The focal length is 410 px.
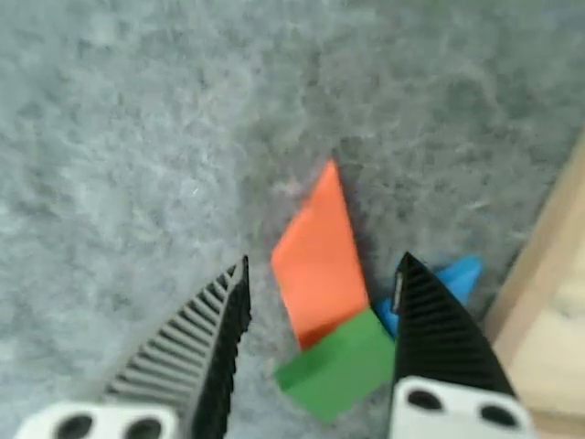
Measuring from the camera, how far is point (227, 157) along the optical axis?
0.369 feet

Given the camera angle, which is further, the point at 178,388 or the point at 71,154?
the point at 71,154

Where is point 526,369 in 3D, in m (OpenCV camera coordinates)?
(0.078, 0.049, 0.134)

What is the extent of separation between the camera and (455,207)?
118 millimetres

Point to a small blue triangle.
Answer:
(452,279)

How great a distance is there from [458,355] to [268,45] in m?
0.08

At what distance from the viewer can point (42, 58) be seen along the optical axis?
4.02 inches

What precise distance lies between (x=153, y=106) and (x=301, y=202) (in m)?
0.05

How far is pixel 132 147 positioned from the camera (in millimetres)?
112

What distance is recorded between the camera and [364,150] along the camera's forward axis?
0.11 meters

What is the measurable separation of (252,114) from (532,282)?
0.09 metres

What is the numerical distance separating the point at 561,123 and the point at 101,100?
118 millimetres

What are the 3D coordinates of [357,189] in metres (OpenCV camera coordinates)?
(0.021, -0.008, 0.116)

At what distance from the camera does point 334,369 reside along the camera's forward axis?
0.12m

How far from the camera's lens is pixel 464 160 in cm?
11.2

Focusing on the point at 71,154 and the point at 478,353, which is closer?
the point at 478,353

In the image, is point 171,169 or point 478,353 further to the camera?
point 171,169

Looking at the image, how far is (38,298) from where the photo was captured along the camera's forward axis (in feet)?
0.44
